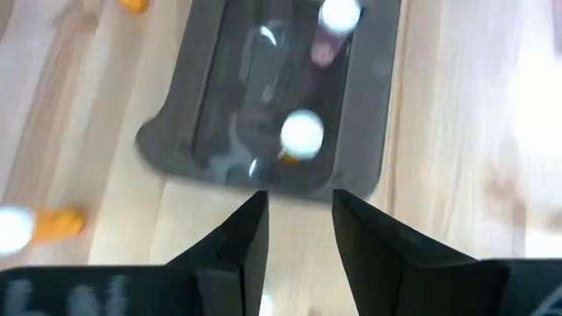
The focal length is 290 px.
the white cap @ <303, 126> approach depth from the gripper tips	3.1 inches.
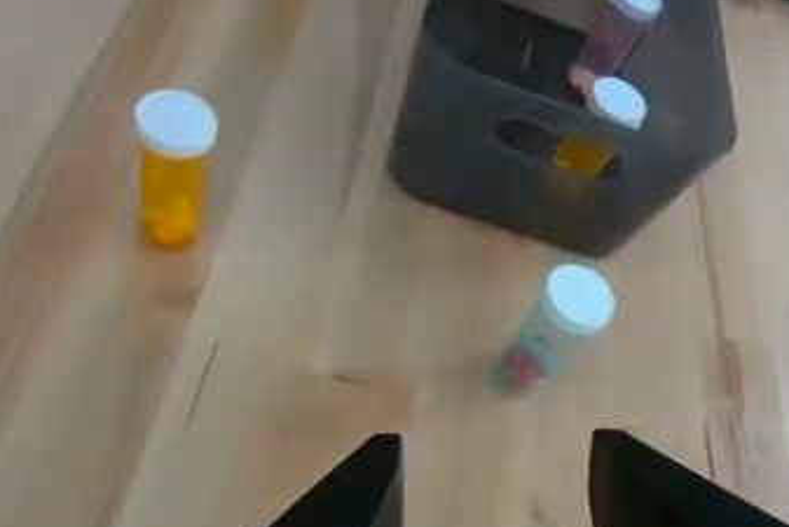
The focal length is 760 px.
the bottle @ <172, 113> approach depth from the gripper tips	6.6 inches.
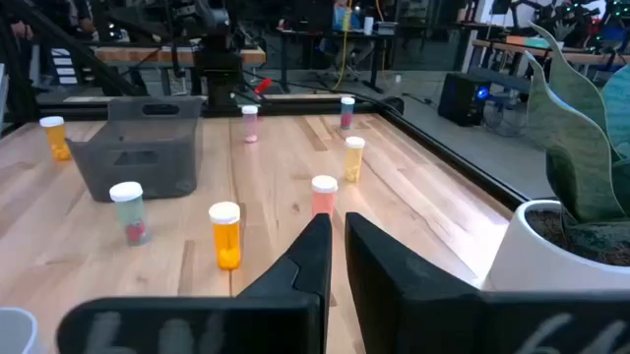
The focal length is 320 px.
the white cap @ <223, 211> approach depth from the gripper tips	5.9 inches.
